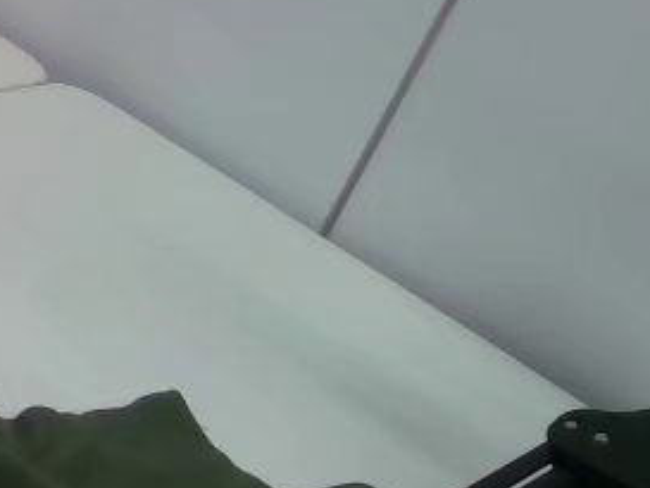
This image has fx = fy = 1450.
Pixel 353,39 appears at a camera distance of 31.2 inches.
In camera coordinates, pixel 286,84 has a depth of 32.0 inches.
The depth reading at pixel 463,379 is 28.9 inches.
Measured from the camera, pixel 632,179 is 29.9 inches away.
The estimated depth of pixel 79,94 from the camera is 32.9 inches.
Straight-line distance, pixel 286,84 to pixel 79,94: 4.8 inches.
